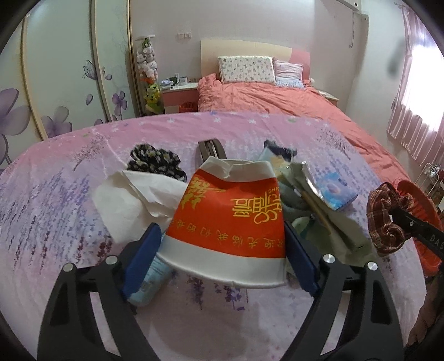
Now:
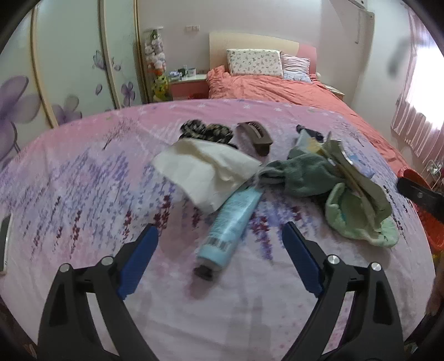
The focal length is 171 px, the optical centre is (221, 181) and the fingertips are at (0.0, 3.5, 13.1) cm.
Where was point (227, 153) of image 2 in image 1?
[161, 184]
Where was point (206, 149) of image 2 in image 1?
[137, 183]
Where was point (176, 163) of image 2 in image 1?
[109, 198]
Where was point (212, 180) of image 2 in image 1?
[139, 217]
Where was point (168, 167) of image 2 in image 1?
[102, 201]
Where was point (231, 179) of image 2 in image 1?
[160, 214]
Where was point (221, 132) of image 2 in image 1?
[163, 159]
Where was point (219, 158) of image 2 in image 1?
[148, 192]
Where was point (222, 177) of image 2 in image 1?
[151, 213]
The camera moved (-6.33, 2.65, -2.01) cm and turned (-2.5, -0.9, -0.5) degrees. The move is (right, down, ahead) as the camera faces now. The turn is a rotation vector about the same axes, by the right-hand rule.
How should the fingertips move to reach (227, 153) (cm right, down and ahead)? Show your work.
Match in image 1: (161, 184)
Lens distortion: small
Without the rotation = (161, 184) rotated by (2.5, 0.9, 0.5) degrees = (164, 176)
Disparity in x = 164 - 227 = -63 px
Pixels from centre = 164 - 221 = -57 px
Depth = (focal length * move right - pixels from centre * move ahead) / disparity = (171 * (-6.33) - (-57) * (-2.01)) / (-63) = (-1082.43 - 114.57) / (-63) = -1197 / (-63) = 19.0 cm
Right of the camera = (x - centre x) * depth / focal length = (227 - 221) * 19.0 / 171 = 0.7 cm
Down from the camera = (y - centre y) * depth / focal length = (153 - 181) * 19.0 / 171 = -3.1 cm
Offset = (right, down, depth) - fingertips = (0.7, -3.1, 19.0) - (0.0, 3.5, 13.1) = (0.7, -6.6, 5.9) cm
Would the fingertips close on that exact spot? no
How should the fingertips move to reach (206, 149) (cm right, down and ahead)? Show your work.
Match in image 1: (137, 183)
Lens distortion: too large to triangulate
Estimated depth ~ 17.2 cm
Right of the camera = (x - centre x) * depth / focal length = (206 - 221) * 17.2 / 171 = -1.5 cm
Down from the camera = (y - centre y) * depth / focal length = (149 - 181) * 17.2 / 171 = -3.2 cm
Offset = (right, down, depth) - fingertips = (-1.5, -3.2, 17.2) - (0.0, 3.5, 13.1) = (-1.5, -6.7, 4.1) cm
Would the fingertips close on that exact spot? no
